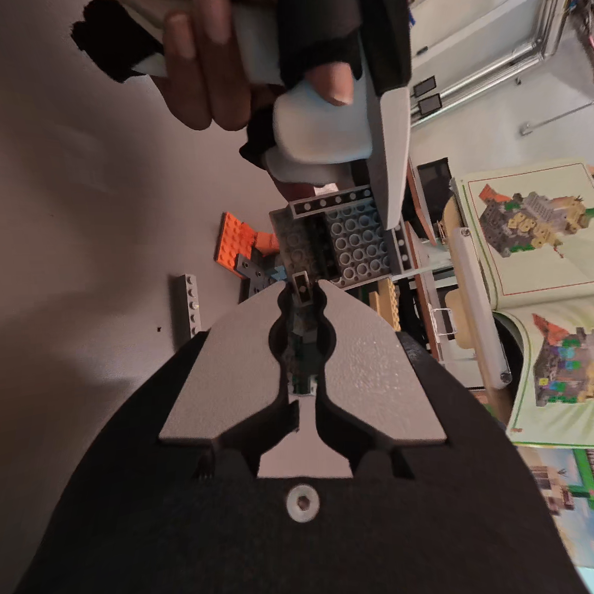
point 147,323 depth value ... 15.9 cm
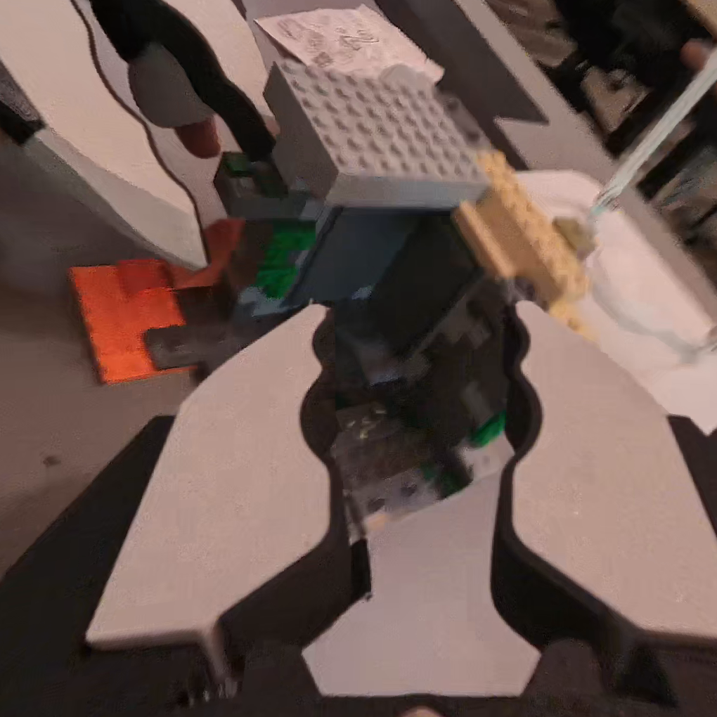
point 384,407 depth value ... 23.9 cm
